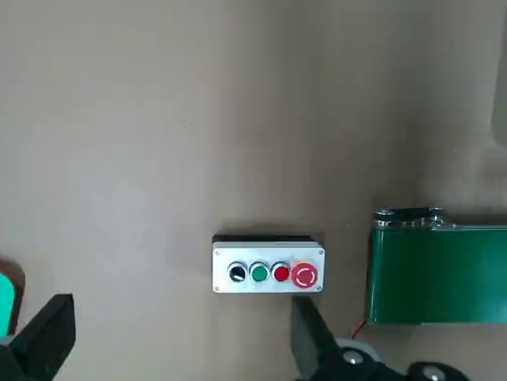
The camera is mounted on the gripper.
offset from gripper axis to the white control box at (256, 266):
8.0 centimetres right, 12.6 centimetres down.
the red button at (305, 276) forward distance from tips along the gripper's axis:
37.8 centimetres.
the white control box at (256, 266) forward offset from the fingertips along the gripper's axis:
38.6 centimetres.
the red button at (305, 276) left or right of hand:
Right.
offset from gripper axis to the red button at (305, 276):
15.1 centimetres right, 13.8 centimetres down.
